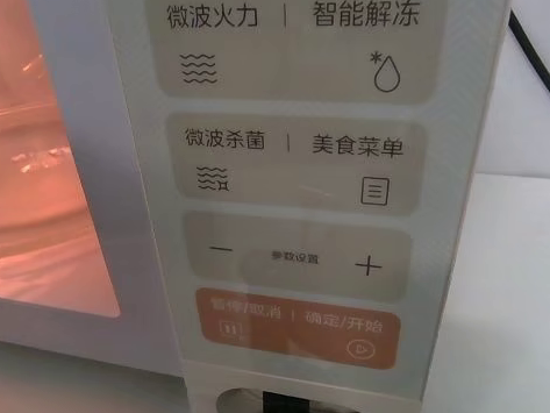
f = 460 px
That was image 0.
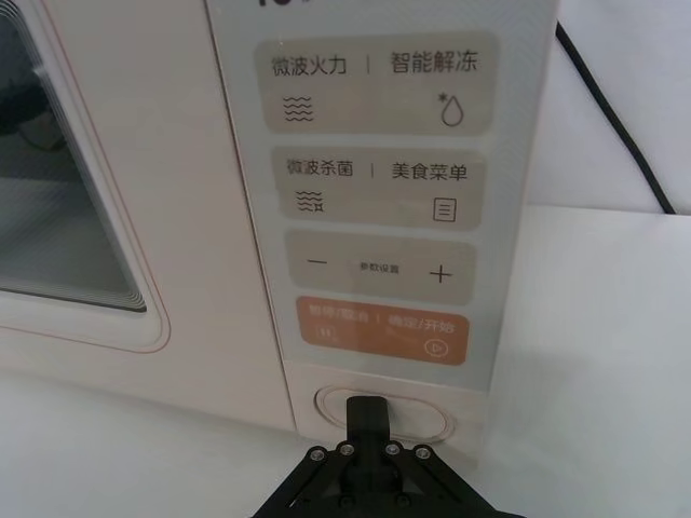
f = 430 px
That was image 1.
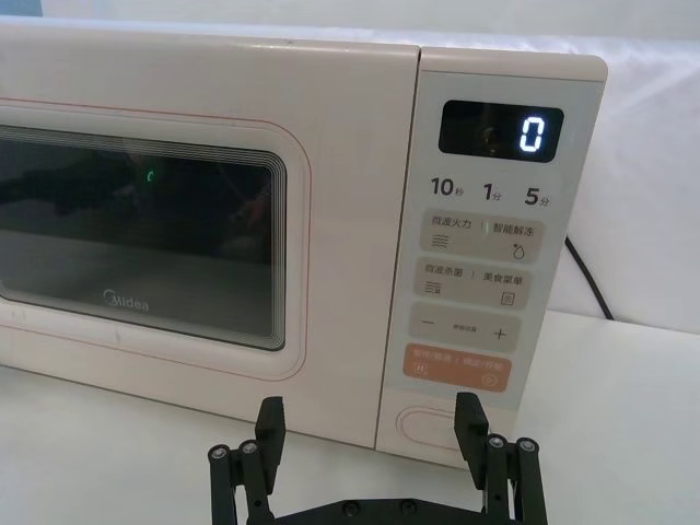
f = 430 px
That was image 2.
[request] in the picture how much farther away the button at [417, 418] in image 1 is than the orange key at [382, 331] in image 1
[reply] 1.0 in farther.
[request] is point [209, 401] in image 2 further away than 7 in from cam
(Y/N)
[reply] Y
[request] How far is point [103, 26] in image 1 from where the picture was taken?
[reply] 4.5 in from the camera.
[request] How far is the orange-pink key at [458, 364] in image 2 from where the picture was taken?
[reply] That's 9.6 in.
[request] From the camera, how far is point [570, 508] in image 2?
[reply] About 10.6 in from the camera.
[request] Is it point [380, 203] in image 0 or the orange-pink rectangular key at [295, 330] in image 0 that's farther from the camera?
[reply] The orange-pink rectangular key at [295, 330] in image 0, by depth.
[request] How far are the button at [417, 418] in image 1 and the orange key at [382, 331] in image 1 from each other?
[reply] Somewhere around 1.9 in.
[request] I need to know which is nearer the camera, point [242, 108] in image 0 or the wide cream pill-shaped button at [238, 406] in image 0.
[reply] Should be point [242, 108] in image 0.
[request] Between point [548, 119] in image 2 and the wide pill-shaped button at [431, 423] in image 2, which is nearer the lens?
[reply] Point [548, 119] in image 2 is closest.
